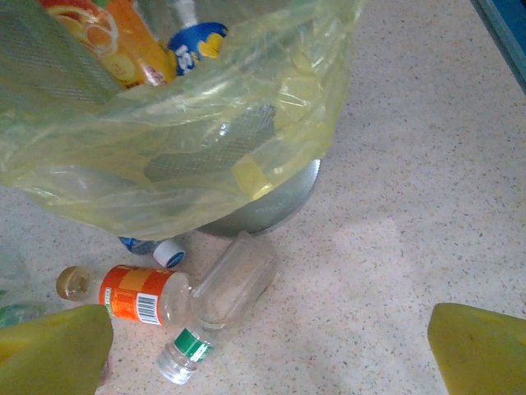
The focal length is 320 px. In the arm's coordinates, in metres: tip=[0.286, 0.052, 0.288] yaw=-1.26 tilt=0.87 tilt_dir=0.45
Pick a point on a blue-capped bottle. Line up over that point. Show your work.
Blue-capped bottle: pixel (160, 248)
Spot straight below the gripper: (312, 331)
Offset right in the image ≈ -0.160 m
Offset up in the image ≈ 0.087 m
Image right, in the arm's axes = (cos(yaw), sin(yaw)) = (cos(-1.26), sin(-1.26)) = (0.306, -0.952)
Image up, in the arm's axes = (-sin(yaw), cos(yaw)) = (0.952, 0.306)
Move = offset right × image right + offset up × image up = -0.160 × (0.306, -0.952) + 0.087 × (0.952, 0.306) = (0.034, 0.179) m
New position = tip + move = (0.286, 0.052) + (0.034, 0.179) = (0.320, 0.231) m
Distance to move = √(0.034² + 0.179²) = 0.182 m
Lined up before moving (within 0.02 m)? 0.182 ≥ 0.02, so no
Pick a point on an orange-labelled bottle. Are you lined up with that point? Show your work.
Orange-labelled bottle: pixel (136, 295)
Spot straight below the gripper: (312, 331)
Offset right in the image ≈ -0.173 m
Offset up in the image ≈ 0.036 m
Image right, in the arm's axes = (cos(yaw), sin(yaw)) = (cos(-1.26), sin(-1.26)) = (0.306, -0.952)
Image up, in the arm's axes = (-sin(yaw), cos(yaw)) = (0.952, 0.306)
Move = offset right × image right + offset up × image up = -0.173 × (0.306, -0.952) + 0.036 × (0.952, 0.306) = (-0.019, 0.176) m
New position = tip + move = (0.286, 0.052) + (-0.019, 0.176) = (0.267, 0.228) m
Distance to move = √((-0.019)² + 0.176²) = 0.177 m
Lined up (within 0.02 m)? 0.177 ≥ 0.02, so no
